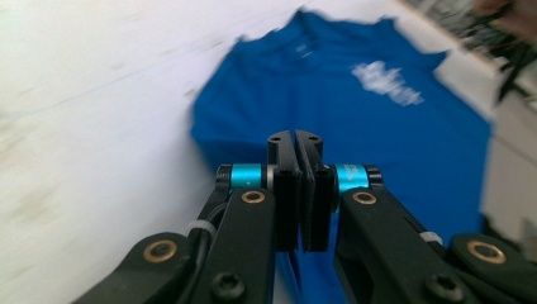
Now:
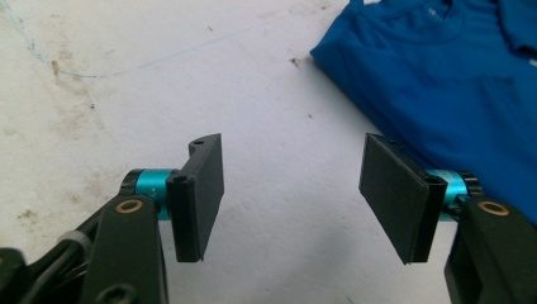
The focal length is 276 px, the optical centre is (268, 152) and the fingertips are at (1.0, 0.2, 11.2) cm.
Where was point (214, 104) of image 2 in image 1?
[120, 134]
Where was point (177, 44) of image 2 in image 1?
[87, 83]
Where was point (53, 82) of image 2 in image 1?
out of view
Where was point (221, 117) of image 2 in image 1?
[126, 145]
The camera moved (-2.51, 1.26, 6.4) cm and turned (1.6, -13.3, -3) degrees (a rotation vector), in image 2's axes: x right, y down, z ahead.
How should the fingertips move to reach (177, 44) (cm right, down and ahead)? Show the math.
Match in image 1: (87, 83)
Lens distortion: small
Without the rotation = (87, 83) rotated by (-1.6, 13.3, 3) degrees = (172, 91)
Disparity in y = 91 − 44 = 47 px
Pixels from centre = 91 − 152 = -61 px
Depth = (focal length × move down − pixels from centre × move ahead) ÷ disparity = (276 × 1.26 − (-61) × 6.4) ÷ 47 = (347.76 − (-390.4)) ÷ 47 = 738.16 ÷ 47 = 15.7 cm
Right of the camera = (x − centre x) × depth ÷ focal length = (177 − 268) × 15.7 ÷ 276 = -5.2 cm
Down from the camera = (y − centre y) × depth ÷ focal length = (44 − 152) × 15.7 ÷ 276 = -6.1 cm
From the fingertips = (right, down, depth) − fingertips = (-5.2, -6.1, 15.7) − (1.0, 0.2, 11.2) = (-6.2, -6.3, 4.5) cm
Is that point where the fingertips would close? no
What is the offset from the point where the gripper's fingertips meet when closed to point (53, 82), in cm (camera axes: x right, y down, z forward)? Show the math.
Match in image 1: out of view, so can't triangulate
Estimated depth ≈ 13.1 cm
Right of the camera = (x − centre x) × depth ÷ focal length = (53 − 268) × 13.1 ÷ 276 = -10.2 cm
Down from the camera = (y − centre y) × depth ÷ focal length = (82 − 152) × 13.1 ÷ 276 = -3.3 cm
From the fingertips = (right, down, depth) − fingertips = (-10.2, -3.3, 13.1) − (1.0, 0.2, 11.2) = (-11.2, -3.5, 1.9) cm
Is that point where the fingertips would close? no
